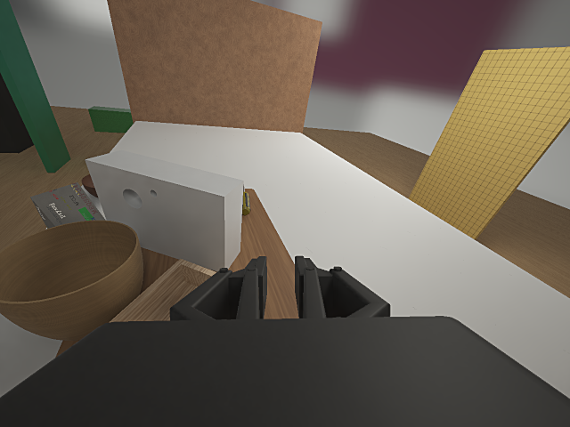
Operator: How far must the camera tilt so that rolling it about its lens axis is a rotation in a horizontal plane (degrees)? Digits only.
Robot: 58
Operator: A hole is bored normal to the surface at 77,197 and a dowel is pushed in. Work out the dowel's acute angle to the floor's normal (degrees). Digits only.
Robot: 61
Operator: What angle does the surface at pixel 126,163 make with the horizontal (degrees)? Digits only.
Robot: 0
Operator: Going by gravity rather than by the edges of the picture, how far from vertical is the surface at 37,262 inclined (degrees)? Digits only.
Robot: 6
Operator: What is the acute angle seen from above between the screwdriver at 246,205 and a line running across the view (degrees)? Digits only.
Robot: 79
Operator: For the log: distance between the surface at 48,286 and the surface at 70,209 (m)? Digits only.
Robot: 0.132
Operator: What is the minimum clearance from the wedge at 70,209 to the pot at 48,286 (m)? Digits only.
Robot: 0.087
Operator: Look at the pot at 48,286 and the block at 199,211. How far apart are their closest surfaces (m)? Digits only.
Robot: 0.038
